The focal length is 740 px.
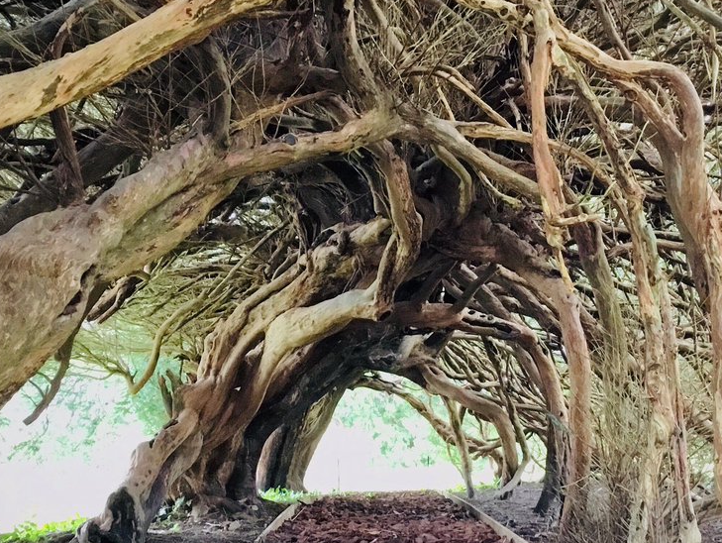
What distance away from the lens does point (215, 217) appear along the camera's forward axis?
6916 millimetres

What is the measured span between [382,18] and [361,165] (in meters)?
1.64

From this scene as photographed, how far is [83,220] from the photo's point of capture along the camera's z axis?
336 centimetres

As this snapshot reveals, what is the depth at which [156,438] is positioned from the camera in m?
5.63

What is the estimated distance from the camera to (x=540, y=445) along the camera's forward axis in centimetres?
1334

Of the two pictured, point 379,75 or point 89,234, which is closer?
point 89,234

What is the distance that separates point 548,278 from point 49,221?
3.74 meters

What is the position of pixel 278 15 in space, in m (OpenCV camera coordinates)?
(-0.43, -1.33, 3.95)

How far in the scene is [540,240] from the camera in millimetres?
5904

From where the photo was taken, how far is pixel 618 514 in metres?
3.84

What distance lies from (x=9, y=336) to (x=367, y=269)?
3.85 m

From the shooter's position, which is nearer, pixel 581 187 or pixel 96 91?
pixel 96 91

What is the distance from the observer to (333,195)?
22.3ft

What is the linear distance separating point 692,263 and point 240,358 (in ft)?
14.5

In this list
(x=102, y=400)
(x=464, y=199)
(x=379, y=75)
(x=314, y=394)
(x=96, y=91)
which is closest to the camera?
(x=96, y=91)

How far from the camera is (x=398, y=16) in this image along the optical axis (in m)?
4.35

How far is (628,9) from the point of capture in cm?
429

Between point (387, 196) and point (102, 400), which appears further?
point (102, 400)

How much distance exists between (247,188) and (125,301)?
1.65 meters

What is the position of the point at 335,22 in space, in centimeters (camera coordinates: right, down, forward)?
(-13, -126, 383)

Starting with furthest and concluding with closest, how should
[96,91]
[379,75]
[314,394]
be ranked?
1. [314,394]
2. [379,75]
3. [96,91]

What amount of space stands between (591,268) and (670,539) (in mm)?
1919

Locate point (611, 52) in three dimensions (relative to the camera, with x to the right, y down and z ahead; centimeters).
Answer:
(141, -123, 423)
